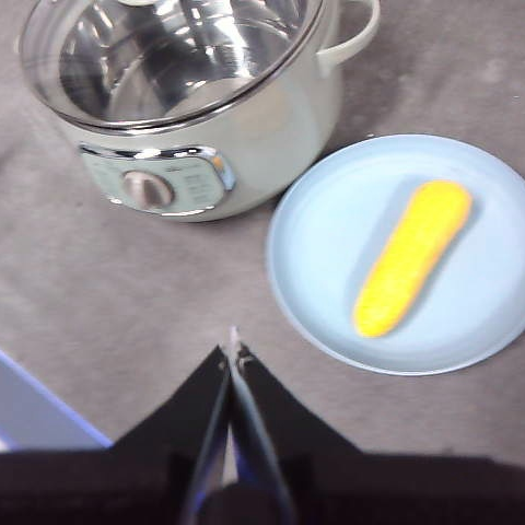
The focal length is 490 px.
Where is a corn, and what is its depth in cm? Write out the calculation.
Location: (435, 213)
Endpoints: (368, 336), (453, 182)
Size in pixels = √((453 - 368)² + (336 - 182)²) = 176 px
Physical size ≈ 13.2 cm
Distance = focal length · physical size / size in pixels = 490 · 13.2 / 176 = 36.8 cm
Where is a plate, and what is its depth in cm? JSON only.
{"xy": [487, 289], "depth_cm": 36.0}
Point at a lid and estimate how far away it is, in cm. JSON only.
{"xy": [109, 62], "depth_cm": 45.6}
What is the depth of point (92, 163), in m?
0.378
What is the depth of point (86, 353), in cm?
42.0
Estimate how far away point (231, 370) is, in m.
0.113
